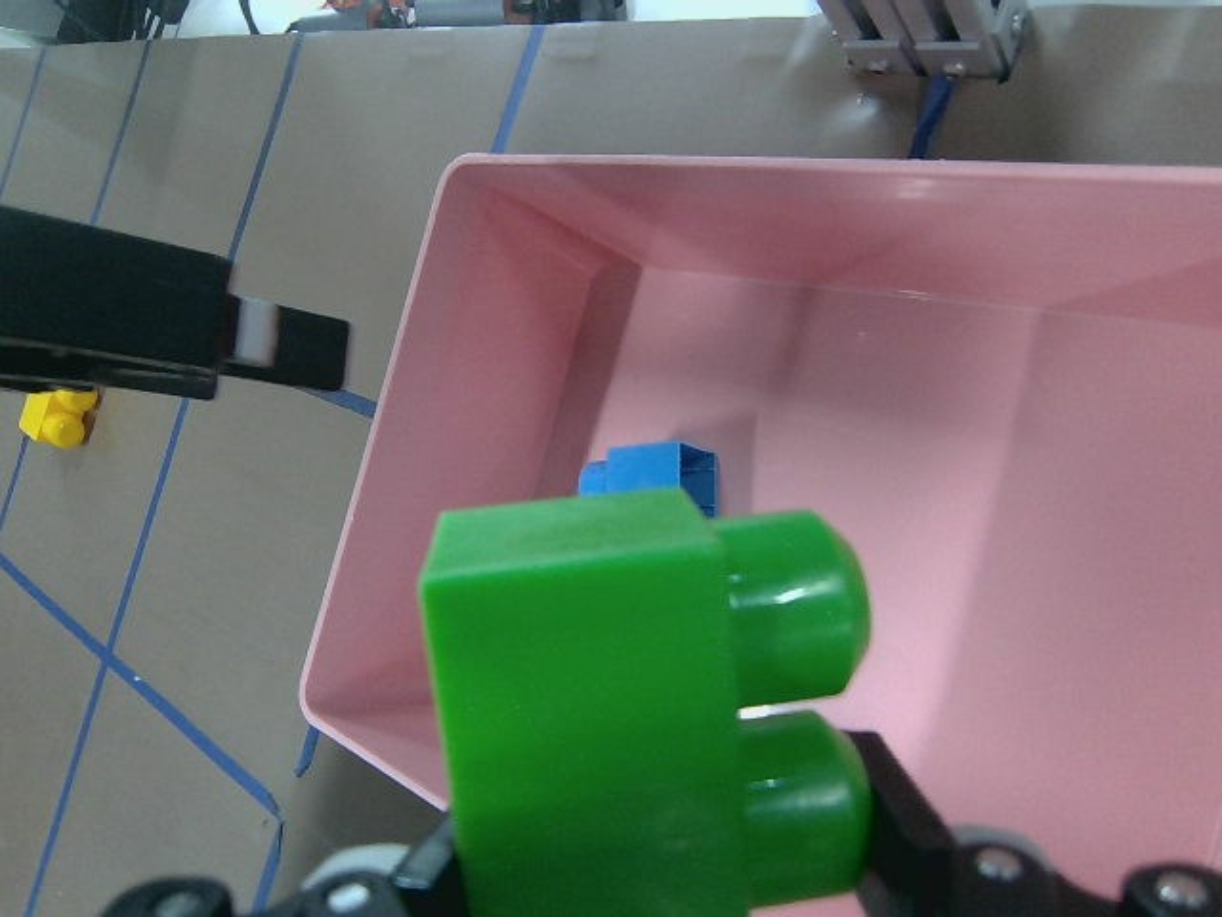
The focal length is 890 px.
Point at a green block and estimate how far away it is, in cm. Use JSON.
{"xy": [604, 631], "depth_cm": 11.7}
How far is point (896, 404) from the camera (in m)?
0.350
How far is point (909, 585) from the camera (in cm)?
33.6
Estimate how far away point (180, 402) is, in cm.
65.6
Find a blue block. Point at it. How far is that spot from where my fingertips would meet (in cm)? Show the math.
Where the fingertips would meet: at (680, 778), depth ≈ 16.0 cm
Blue block: at (673, 463), depth ≈ 36.4 cm
Ahead = object depth - fingertip depth = 36.4 - 16.0 = 20.4 cm
Right of the fingertips ≈ 1.2 cm
Down from the fingertips ≈ -5.6 cm
Straight-line distance = √(ahead² + right² + down²) = √(20.4² + 1.2² + (-5.6)²) = 21.2 cm
